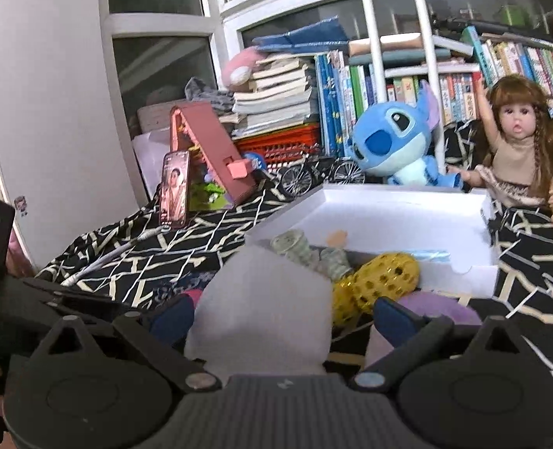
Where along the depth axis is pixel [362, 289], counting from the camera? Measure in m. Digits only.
0.194
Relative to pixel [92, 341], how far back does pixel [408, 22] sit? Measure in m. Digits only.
0.569
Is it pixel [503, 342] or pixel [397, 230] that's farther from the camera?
pixel [397, 230]
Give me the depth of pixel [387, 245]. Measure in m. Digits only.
0.339
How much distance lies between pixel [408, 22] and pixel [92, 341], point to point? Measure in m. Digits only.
0.951
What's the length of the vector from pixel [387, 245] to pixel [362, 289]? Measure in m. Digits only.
0.164
